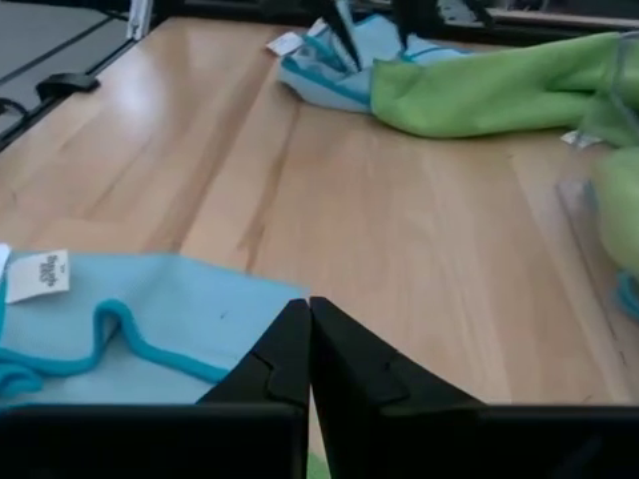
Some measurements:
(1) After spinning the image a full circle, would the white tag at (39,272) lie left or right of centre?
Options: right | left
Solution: left
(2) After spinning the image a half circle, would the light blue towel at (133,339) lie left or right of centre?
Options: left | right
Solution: right
